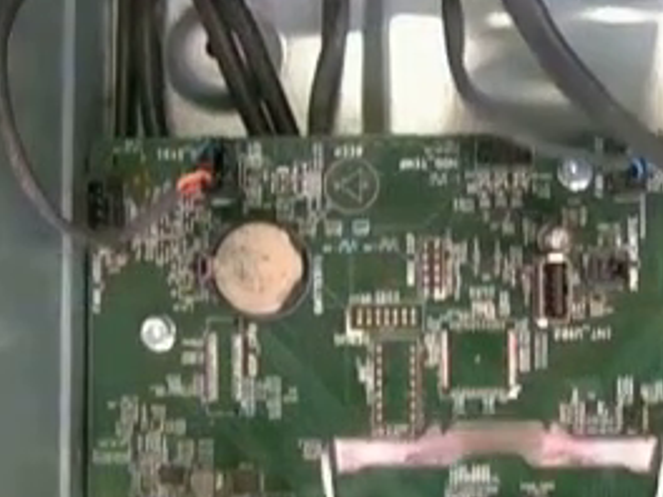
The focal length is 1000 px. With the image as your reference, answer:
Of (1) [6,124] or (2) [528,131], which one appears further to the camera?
(2) [528,131]

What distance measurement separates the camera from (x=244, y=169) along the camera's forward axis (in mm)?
231

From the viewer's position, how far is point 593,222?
0.219m

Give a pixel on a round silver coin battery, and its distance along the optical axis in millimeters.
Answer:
[257,267], 223 millimeters

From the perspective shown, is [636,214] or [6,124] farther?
[636,214]

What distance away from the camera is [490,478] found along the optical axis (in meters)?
0.219

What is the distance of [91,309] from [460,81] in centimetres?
9.9

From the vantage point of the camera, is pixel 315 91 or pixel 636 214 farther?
pixel 315 91

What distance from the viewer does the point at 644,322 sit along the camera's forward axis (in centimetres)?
21.6

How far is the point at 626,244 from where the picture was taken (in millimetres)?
218

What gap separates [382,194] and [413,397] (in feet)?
0.152

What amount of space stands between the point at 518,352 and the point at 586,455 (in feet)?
0.090

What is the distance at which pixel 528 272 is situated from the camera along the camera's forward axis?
0.220 metres

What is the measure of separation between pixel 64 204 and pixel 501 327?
0.100 metres

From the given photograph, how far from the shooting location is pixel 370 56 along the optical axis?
0.243m

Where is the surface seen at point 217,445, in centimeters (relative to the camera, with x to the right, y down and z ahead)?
(-2.5, 4.4, 22.8)

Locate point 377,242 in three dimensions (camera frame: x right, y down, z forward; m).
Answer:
(0.011, -0.001, 0.226)

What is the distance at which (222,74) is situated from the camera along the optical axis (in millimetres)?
243
